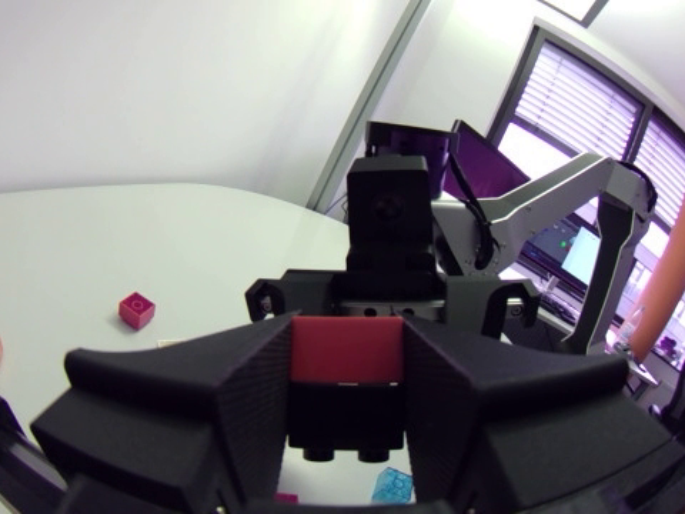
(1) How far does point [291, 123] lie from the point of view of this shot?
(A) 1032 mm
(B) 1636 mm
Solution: A
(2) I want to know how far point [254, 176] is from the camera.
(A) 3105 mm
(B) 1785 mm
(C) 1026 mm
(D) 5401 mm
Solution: C
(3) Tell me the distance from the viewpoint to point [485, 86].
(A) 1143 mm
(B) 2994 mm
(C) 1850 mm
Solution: C
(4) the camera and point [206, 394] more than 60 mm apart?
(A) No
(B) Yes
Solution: A
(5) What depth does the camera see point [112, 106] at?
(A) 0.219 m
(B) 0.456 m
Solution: B
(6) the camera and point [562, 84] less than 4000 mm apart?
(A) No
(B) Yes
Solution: B
